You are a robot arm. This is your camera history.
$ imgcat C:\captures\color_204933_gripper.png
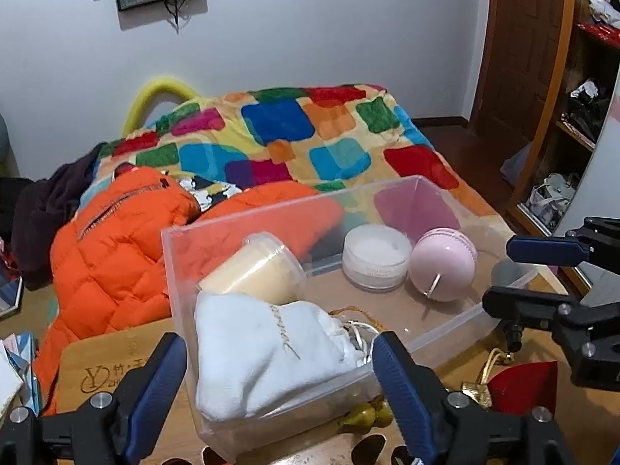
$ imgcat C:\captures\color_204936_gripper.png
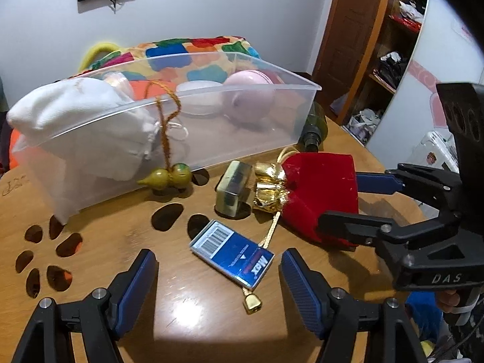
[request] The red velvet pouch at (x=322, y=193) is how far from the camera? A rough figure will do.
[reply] Roughly 14 cm.
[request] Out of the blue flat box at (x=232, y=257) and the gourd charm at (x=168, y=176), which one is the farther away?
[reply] The gourd charm, by depth.
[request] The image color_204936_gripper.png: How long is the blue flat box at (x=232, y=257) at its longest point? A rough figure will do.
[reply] Somewhere around 5 cm.
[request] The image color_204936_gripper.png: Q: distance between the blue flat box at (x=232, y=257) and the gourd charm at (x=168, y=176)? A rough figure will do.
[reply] Somewhere around 7 cm.
